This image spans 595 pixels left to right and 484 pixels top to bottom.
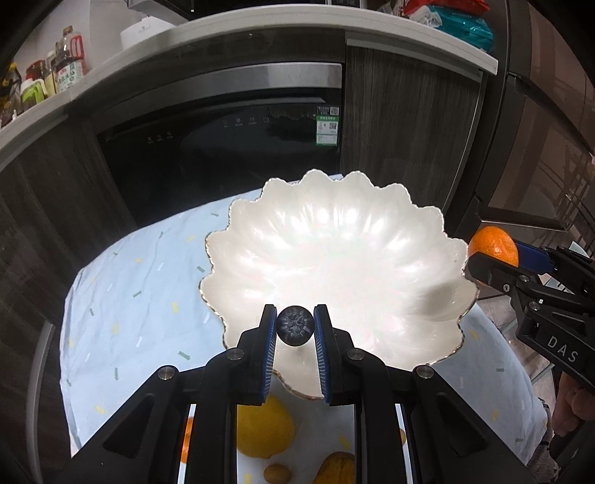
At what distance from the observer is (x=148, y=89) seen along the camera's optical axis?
1.006 feet

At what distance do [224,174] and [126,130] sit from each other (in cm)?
27.7

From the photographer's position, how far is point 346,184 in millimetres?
309

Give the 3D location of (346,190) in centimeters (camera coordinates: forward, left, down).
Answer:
(31.0, -7.3, -8.9)

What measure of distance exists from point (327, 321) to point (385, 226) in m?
0.232

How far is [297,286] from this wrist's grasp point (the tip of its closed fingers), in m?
0.128

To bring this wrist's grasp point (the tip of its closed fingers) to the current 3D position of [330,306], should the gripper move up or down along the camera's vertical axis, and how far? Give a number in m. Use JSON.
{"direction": "down", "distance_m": 0.024}

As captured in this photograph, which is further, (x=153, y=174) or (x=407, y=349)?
(x=153, y=174)

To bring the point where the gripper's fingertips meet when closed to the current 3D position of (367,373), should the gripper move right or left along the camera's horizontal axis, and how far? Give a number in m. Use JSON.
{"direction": "right", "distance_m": 0.024}

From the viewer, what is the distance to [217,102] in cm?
35.6

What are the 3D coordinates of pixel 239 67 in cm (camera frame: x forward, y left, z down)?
(30.3, 9.8, -33.3)

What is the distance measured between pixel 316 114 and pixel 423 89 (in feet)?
0.761

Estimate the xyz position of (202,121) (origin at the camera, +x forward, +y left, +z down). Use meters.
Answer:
(0.383, 0.188, -0.269)

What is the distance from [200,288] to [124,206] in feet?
1.873

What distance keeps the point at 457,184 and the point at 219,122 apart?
1.946 feet

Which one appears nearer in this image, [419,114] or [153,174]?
[419,114]

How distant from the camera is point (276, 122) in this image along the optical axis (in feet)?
1.295

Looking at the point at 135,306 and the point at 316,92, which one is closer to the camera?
the point at 135,306

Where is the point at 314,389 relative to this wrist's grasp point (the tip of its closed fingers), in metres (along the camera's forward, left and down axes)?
(0.006, -0.014, 0.059)

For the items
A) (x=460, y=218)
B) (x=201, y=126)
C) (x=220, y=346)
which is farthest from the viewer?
(x=460, y=218)

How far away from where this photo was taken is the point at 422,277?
9.68 inches

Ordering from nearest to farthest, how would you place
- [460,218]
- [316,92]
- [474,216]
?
1. [316,92]
2. [474,216]
3. [460,218]

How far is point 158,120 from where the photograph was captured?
0.367 metres

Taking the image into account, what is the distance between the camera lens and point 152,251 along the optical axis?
306mm

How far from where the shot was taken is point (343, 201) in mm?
312

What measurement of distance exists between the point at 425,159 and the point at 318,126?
0.260 meters

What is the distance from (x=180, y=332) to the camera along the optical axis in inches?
8.86
